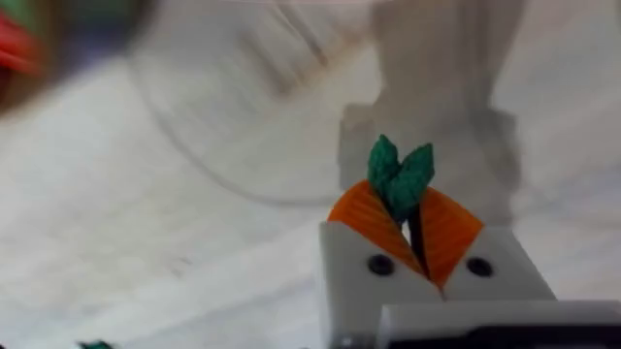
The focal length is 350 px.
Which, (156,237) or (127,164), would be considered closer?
(127,164)

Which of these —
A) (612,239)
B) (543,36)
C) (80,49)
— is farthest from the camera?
(612,239)

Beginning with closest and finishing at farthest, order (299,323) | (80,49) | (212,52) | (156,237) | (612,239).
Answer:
(80,49), (212,52), (612,239), (156,237), (299,323)

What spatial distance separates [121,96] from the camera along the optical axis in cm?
25.9

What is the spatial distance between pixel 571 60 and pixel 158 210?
31.7 centimetres

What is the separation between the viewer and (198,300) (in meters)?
0.36

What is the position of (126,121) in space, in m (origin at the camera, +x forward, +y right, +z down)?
(0.270, -0.139, -0.043)

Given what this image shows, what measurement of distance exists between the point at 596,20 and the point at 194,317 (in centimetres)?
40.8

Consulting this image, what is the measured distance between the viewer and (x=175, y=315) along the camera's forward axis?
1.262 feet

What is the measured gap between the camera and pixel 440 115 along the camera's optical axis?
0.23m

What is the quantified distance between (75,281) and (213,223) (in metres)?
0.20

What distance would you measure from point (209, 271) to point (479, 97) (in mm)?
275

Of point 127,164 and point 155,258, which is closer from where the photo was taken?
point 127,164

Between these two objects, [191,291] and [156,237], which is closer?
[156,237]

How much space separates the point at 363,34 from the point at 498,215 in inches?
6.35

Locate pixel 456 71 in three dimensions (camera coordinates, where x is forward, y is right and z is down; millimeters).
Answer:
(210, 88, -63)

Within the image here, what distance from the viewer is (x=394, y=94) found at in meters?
0.22

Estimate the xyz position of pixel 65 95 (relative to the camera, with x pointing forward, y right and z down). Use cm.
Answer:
(26.7, -18.4, -6.3)

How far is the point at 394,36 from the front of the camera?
0.674 ft

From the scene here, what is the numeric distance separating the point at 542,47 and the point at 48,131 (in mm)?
357

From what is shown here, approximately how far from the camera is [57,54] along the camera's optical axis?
0.15 meters

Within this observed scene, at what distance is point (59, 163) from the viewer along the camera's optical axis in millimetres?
305

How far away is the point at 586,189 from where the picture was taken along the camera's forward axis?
235 millimetres
